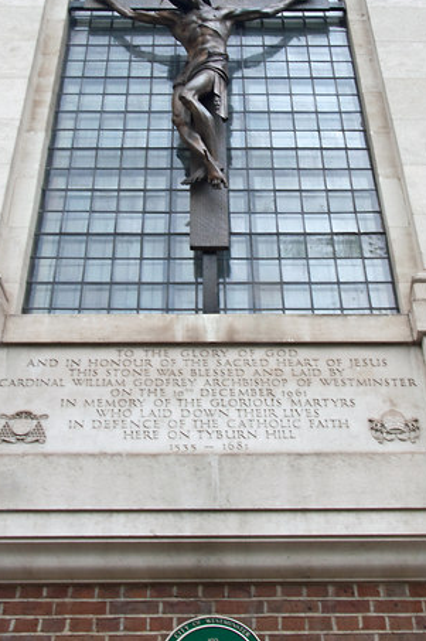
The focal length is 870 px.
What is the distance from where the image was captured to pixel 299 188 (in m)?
10.7

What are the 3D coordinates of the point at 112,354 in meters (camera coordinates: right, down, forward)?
(-0.97, 0.33, 8.43)

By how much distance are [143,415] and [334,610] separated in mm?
2336

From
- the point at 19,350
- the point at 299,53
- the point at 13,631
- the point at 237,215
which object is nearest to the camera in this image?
the point at 13,631

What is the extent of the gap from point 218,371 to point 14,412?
1.93 meters

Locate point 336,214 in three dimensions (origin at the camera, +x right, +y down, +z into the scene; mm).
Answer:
(1483, -1280, 10408)

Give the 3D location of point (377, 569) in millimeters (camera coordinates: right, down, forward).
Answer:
(1358, 2056, 7316)

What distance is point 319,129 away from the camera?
1133cm

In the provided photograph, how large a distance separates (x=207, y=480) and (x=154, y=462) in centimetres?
49

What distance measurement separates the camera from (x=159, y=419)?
7.95 metres

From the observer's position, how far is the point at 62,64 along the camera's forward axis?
12.1 metres

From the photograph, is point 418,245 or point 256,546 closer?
point 256,546

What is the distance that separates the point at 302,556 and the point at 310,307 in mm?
3063

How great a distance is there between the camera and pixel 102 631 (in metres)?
7.03

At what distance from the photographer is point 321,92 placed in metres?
11.8

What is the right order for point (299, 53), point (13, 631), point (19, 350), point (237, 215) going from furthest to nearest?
1. point (299, 53)
2. point (237, 215)
3. point (19, 350)
4. point (13, 631)

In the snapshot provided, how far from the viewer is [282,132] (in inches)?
446

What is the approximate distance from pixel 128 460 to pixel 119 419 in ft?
1.50

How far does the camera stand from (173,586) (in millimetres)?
7292

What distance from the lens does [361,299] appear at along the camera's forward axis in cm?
960

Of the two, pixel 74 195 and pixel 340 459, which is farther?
pixel 74 195

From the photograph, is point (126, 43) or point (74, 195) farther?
point (126, 43)

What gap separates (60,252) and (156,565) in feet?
13.6
